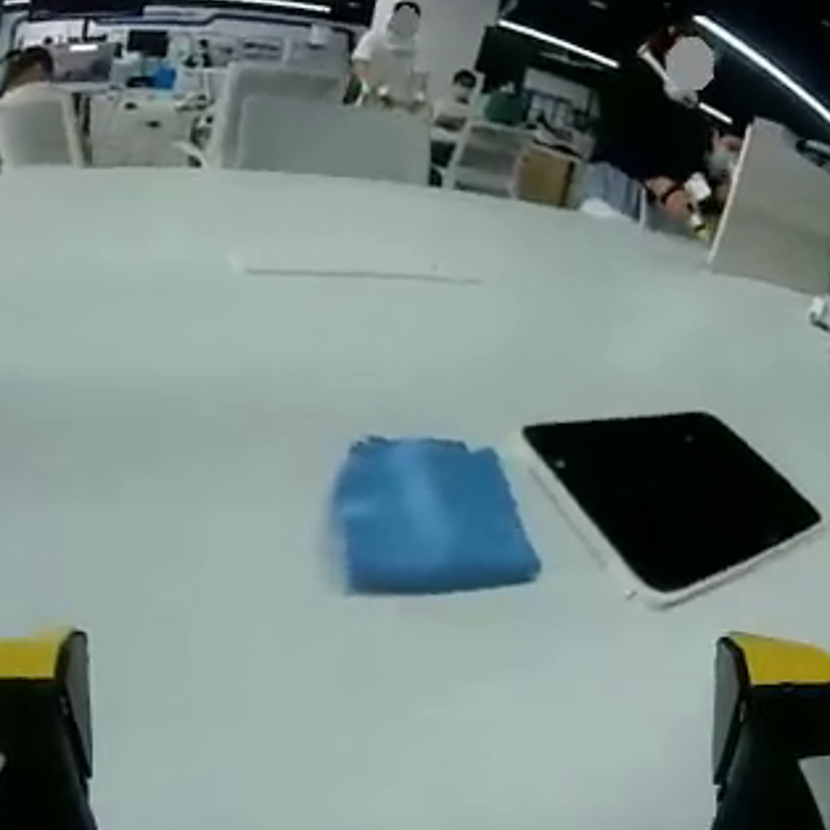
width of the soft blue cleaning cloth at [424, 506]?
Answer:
Close to 9.9 centimeters.
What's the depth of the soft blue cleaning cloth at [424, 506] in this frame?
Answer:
Estimated at 28.8 centimeters.
